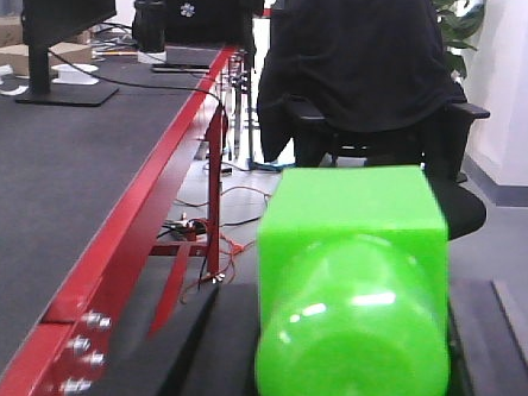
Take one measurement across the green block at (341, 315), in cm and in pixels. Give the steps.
Real size ≈ 2.9 cm
Edges: (259, 315), (448, 315)
Size in the image = 448 - 259 = 189 px
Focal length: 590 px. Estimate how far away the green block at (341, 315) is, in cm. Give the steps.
Depth = focal length × real size / size in the image = 590 × 2.9 / 189 = 9.1 cm
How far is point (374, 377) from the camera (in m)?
0.081
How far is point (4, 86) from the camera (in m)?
1.375
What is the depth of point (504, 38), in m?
2.763
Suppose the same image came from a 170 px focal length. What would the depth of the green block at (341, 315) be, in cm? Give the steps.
Depth = focal length × real size / size in the image = 170 × 2.9 / 189 = 2.6 cm
